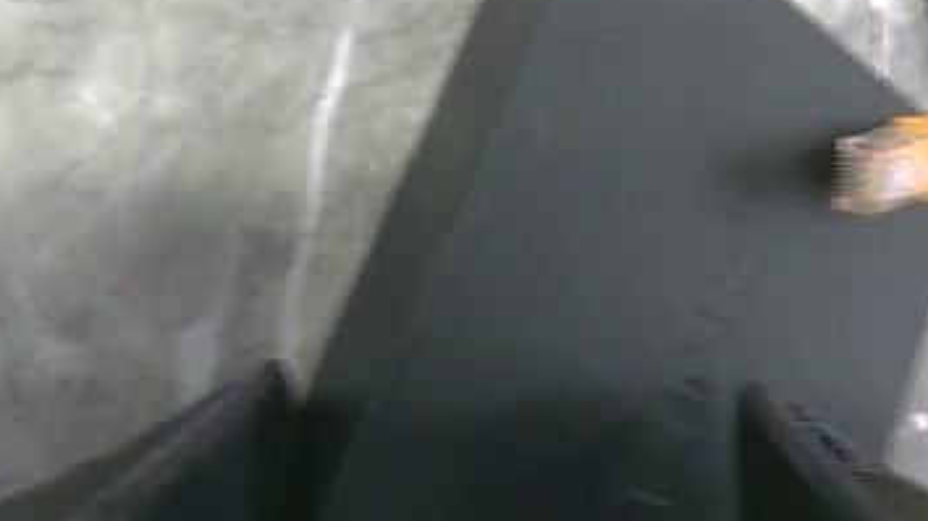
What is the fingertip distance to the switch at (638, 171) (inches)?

1.5

